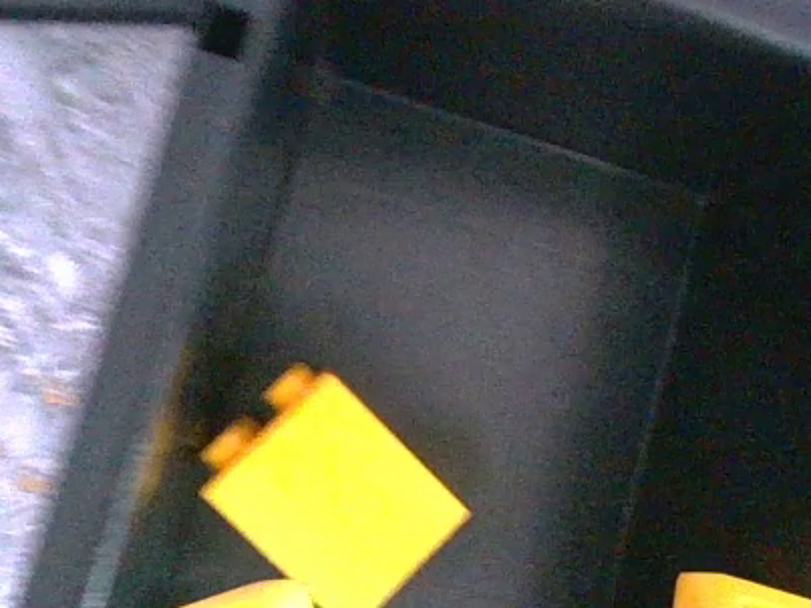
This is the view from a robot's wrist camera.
Prompt: What's the yellow lego at <318, 484>'s width? Roughly is fine.
Response: 40 millimeters

Prompt: Roughly how far is the yellow lego at <318, 484> from the black bin at <610, 202> in the actual scene? Roughly is fine.
Response: 98 millimeters

Prompt: Estimate the distance from the camera to the black bin. Roughly is fine.
Response: 193 millimeters

